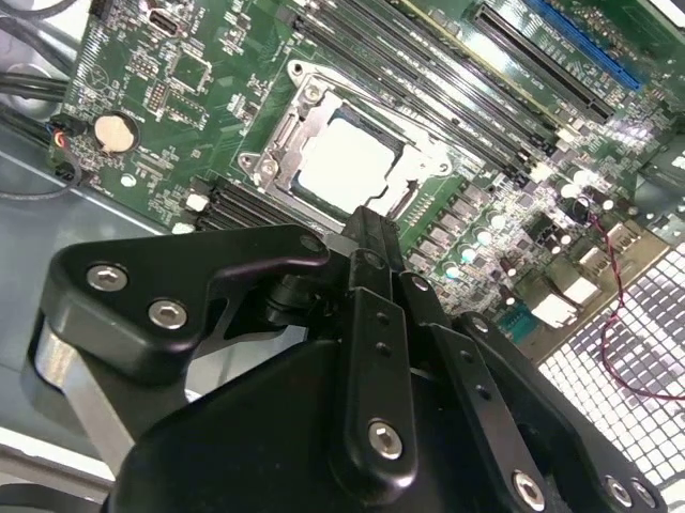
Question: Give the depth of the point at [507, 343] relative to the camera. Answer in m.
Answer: 0.118 m or so.

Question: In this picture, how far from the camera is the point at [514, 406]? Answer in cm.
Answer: 10.3 cm from the camera.

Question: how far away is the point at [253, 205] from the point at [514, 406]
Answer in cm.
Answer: Looks like 18.3 cm.

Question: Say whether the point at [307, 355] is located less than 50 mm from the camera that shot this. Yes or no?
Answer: no

